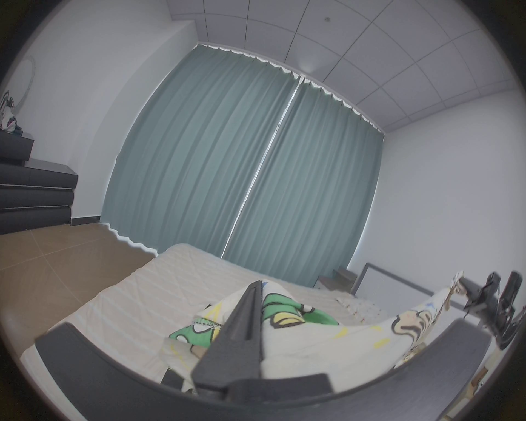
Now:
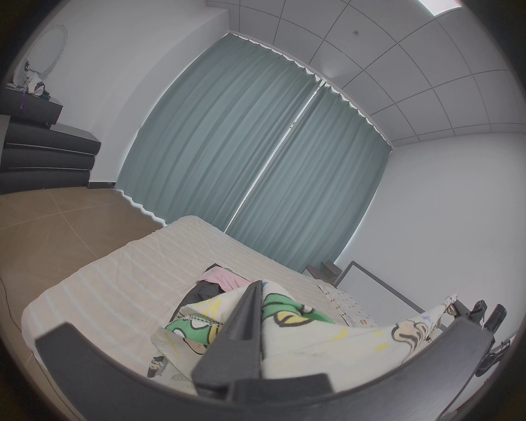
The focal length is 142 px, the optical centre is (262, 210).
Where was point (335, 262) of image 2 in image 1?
[348, 267]
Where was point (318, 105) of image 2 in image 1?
[301, 103]
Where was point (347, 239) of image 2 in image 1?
[357, 240]
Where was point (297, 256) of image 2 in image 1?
[306, 268]
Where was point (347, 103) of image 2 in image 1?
[330, 96]
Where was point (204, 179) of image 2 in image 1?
[190, 200]
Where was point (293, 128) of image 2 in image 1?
[278, 131]
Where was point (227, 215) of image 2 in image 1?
[221, 237]
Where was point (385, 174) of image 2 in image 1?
[383, 163]
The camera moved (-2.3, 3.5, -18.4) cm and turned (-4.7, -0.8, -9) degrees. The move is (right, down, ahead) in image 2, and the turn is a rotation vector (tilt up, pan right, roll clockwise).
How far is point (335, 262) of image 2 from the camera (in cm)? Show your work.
Match in image 1: (348, 267)
Lens distortion: too large to triangulate
Depth: about 192.2 cm
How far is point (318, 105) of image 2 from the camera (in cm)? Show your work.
Match in image 1: (301, 103)
Lens distortion: too large to triangulate
Depth: about 157.4 cm
